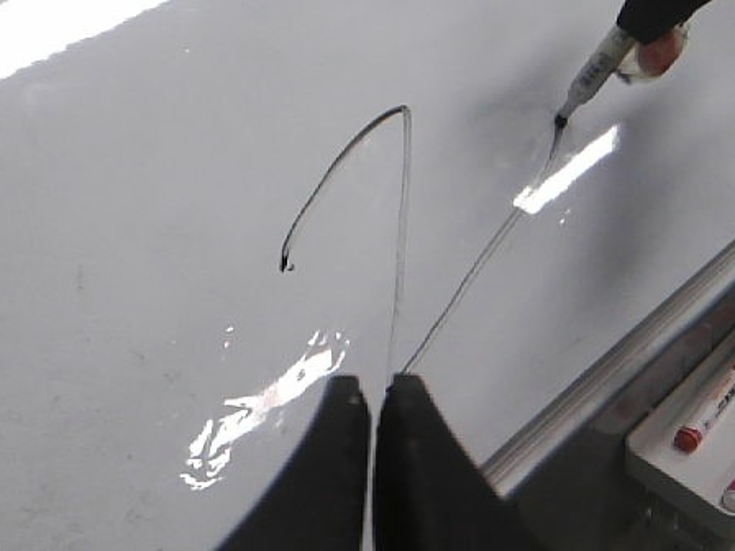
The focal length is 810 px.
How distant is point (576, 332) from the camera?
16.79 inches

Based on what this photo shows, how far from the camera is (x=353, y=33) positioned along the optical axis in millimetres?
411

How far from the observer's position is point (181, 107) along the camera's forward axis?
0.362 m

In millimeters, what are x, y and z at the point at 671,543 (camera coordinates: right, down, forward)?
(248, 217, 685)

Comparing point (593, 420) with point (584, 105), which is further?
point (584, 105)

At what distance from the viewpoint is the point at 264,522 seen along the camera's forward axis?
3.07 inches

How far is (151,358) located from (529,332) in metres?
0.188

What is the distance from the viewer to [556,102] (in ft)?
1.506

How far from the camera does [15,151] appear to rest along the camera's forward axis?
0.328 m

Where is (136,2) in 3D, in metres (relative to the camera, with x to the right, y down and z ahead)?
(-0.106, -0.125, 0.364)

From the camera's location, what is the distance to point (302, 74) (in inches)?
15.45

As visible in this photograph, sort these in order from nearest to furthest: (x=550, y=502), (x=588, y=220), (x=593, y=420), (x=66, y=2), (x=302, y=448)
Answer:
(x=302, y=448), (x=66, y=2), (x=593, y=420), (x=588, y=220), (x=550, y=502)

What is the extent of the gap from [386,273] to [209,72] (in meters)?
0.126

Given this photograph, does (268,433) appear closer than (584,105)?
Yes

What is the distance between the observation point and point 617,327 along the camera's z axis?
43.8 centimetres

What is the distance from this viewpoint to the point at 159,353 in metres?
0.336

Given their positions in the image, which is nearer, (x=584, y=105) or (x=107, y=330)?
(x=107, y=330)

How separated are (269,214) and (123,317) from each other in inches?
3.13

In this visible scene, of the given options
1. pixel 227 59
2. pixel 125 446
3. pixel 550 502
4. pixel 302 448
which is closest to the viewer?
pixel 302 448

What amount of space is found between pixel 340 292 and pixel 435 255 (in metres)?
0.056

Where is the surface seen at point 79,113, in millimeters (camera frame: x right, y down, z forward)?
(-123, -69, 342)

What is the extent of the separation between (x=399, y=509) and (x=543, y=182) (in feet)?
1.232

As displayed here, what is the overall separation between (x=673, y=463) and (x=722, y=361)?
0.341ft
